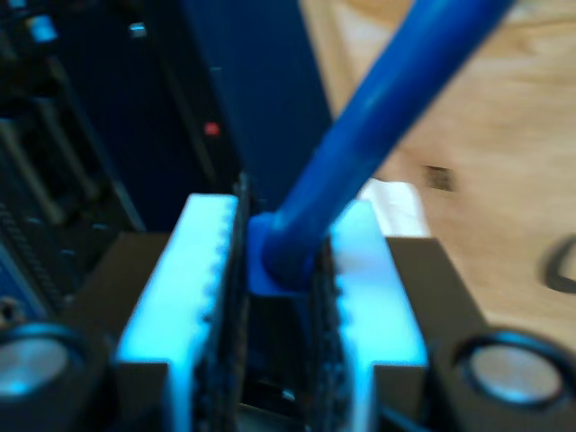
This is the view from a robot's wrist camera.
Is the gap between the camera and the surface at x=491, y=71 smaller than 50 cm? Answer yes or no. Yes.
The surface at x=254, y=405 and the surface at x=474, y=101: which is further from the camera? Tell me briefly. the surface at x=254, y=405
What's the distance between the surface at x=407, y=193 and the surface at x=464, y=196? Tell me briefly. Just about 4.1 cm.
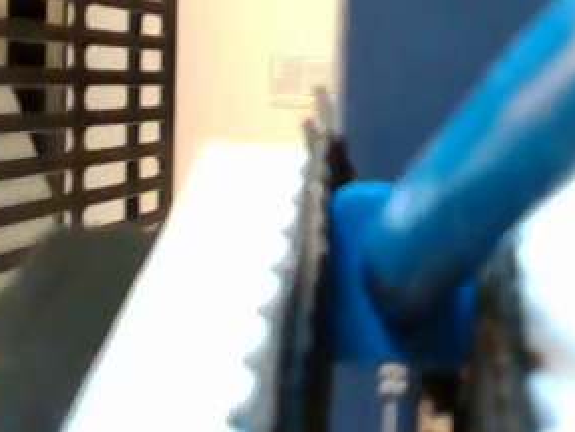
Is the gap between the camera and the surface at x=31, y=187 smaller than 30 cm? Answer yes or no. No.
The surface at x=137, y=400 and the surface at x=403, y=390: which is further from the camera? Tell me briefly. the surface at x=403, y=390
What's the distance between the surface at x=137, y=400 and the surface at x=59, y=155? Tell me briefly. Just about 43.6 cm.
